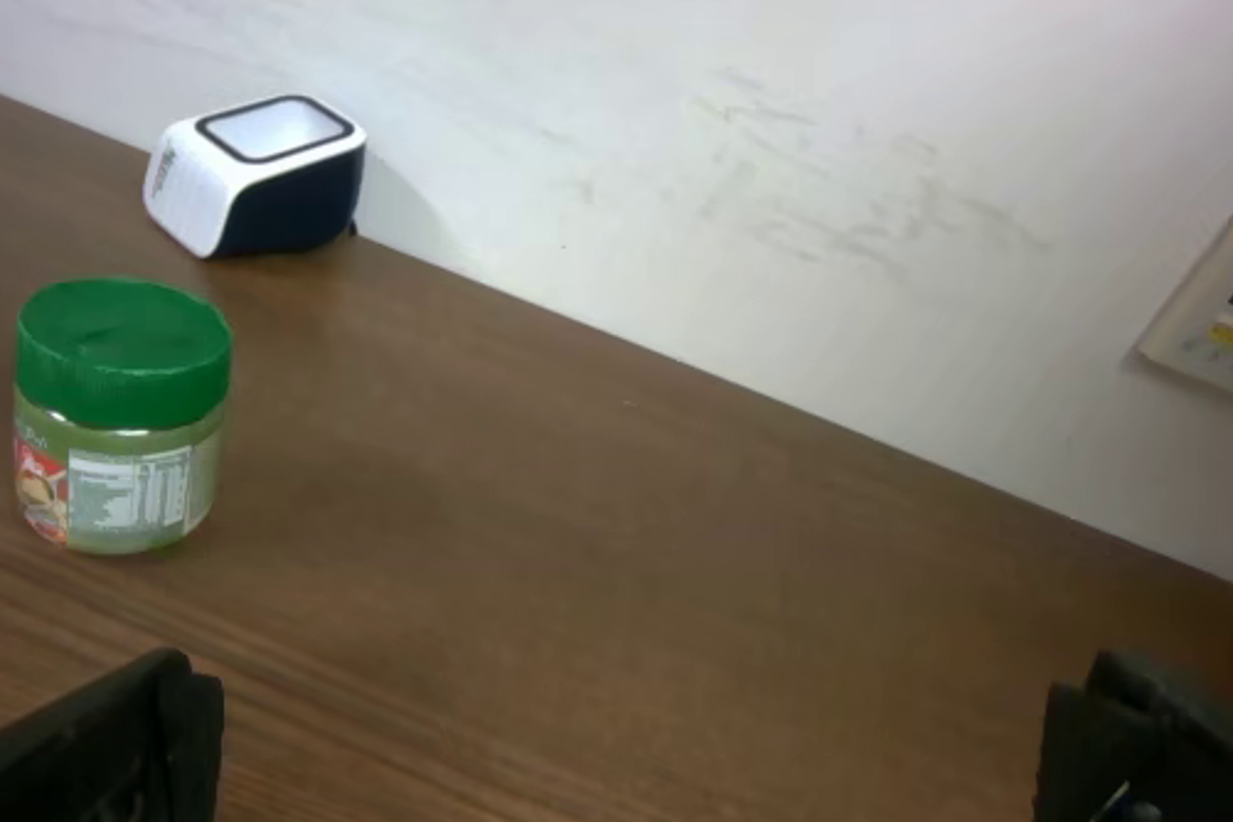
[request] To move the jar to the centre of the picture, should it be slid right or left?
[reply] right
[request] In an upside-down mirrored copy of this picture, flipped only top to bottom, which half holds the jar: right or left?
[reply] left
